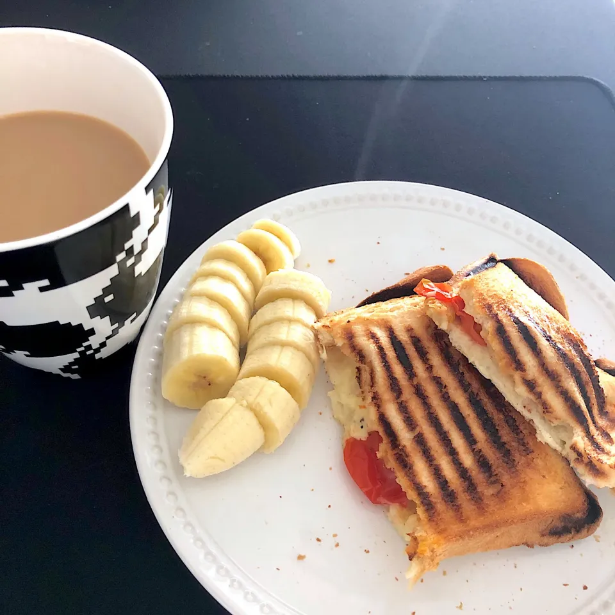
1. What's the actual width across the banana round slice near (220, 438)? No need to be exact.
3 cm.
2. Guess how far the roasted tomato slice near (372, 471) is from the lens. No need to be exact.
34 cm.
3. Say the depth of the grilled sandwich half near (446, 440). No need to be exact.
35 cm.
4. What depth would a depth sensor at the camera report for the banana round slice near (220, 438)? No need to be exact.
33 cm.
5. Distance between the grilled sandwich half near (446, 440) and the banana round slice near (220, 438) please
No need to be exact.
9 cm.
